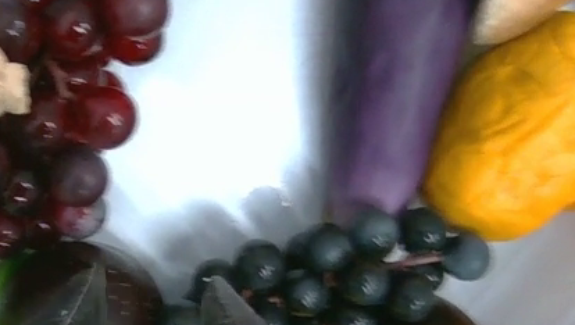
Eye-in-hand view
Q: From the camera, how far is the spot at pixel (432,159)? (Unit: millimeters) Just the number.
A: 240
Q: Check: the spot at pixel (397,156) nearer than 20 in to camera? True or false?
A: true
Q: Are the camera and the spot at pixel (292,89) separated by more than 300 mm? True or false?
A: false
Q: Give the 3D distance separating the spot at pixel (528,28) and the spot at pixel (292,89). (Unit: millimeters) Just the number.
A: 84
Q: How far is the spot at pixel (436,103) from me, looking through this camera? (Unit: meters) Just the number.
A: 0.234
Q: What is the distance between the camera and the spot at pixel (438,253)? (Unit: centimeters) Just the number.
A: 24.1
